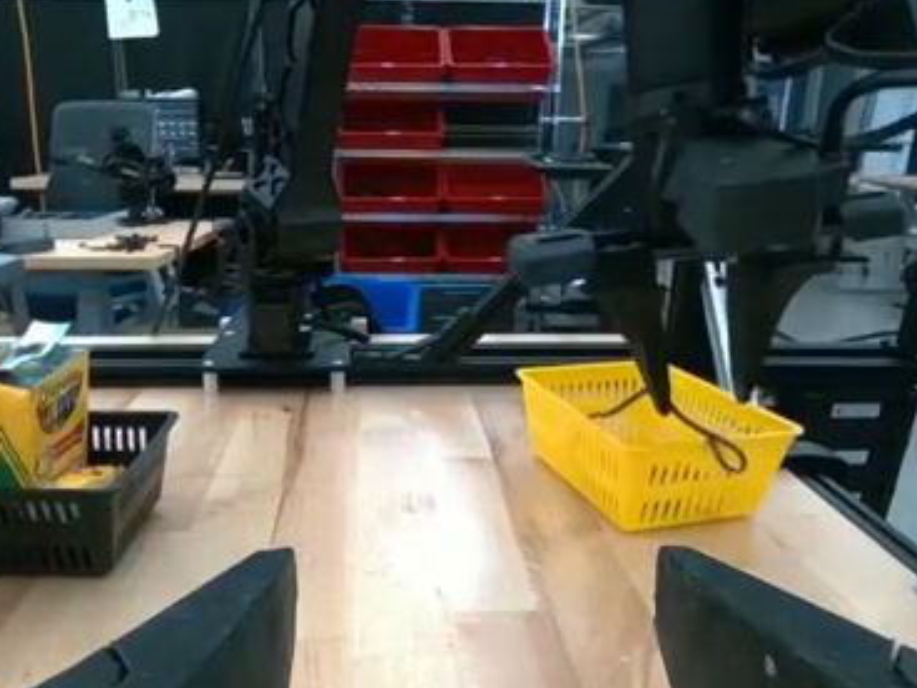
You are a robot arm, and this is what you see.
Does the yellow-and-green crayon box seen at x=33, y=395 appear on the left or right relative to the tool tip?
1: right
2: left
2
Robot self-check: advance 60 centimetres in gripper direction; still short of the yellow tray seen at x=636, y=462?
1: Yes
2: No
2
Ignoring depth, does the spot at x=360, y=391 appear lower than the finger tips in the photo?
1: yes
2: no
2
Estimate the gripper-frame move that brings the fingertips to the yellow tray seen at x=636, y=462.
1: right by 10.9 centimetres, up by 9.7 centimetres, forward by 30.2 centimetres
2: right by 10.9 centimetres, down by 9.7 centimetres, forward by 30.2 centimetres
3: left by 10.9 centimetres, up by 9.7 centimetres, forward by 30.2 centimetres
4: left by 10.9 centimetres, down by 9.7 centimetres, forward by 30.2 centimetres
2
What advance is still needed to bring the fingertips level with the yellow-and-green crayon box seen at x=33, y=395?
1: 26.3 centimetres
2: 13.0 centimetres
1
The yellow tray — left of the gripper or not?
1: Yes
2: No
2
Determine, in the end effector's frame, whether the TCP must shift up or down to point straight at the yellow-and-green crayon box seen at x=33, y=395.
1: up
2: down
2
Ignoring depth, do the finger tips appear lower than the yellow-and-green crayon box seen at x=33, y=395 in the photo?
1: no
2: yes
2
